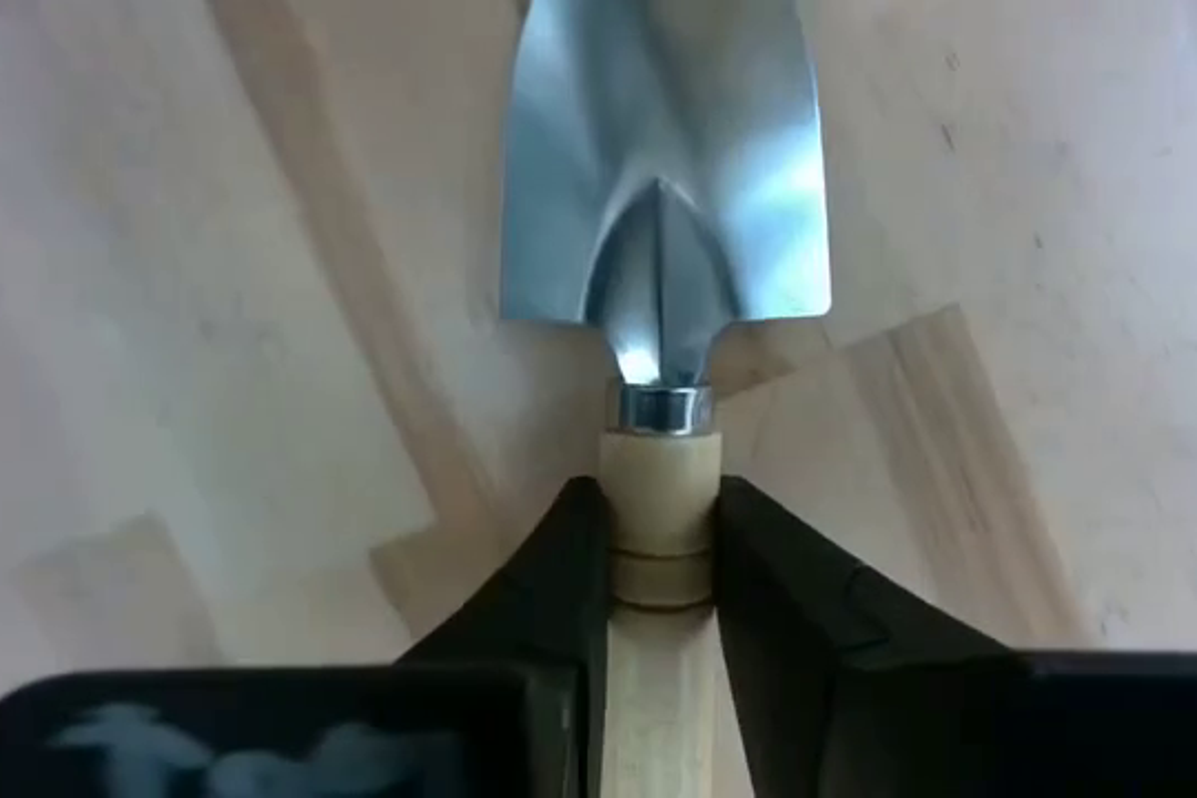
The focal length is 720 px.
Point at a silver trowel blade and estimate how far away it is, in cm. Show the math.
Position in the image: (661, 191)
Endpoints: (504, 192), (823, 192)
Apparent size = 823 - 504 = 319 px
Physical size ≈ 4.5 cm
Depth = focal length × physical size / apparent size = 720 × 4.5 / 319 = 10.2 cm
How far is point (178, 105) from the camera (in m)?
0.111
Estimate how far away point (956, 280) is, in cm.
10.6
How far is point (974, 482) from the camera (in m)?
0.108
